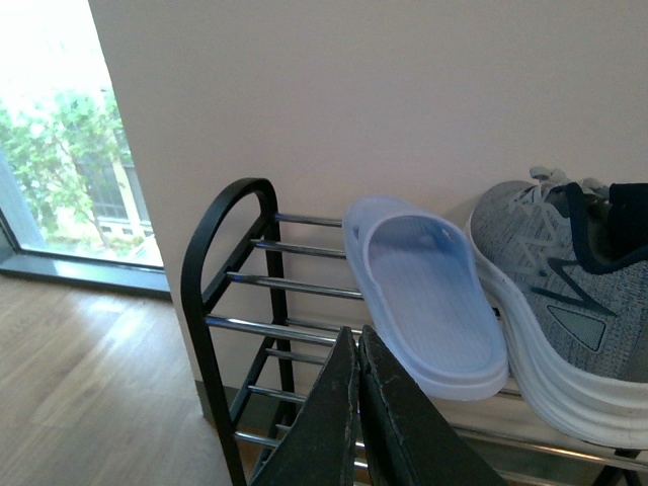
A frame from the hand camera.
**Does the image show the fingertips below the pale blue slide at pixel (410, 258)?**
yes

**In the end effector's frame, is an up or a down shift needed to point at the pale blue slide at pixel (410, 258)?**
down

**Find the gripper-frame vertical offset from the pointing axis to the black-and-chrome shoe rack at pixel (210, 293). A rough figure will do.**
down by 14 cm

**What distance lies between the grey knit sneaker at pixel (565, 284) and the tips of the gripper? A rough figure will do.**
19 cm

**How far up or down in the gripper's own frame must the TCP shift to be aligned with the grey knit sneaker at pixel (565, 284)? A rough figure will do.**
down by 7 cm

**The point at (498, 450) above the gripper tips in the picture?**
no

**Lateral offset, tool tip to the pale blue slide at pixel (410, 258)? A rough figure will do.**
right by 7 cm

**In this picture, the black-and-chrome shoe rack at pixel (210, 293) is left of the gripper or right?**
left

